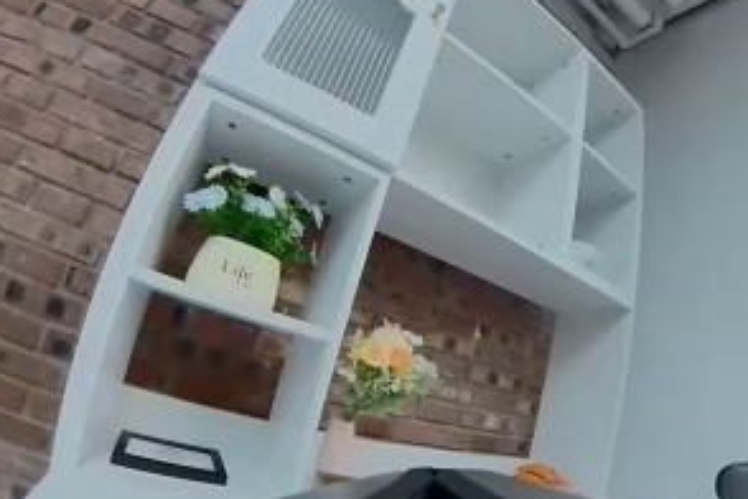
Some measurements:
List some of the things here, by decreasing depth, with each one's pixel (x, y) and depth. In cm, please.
- flower bouquet in vase: [382, 370], 55.3 cm
- potted white flower plant: [255, 227], 49.4 cm

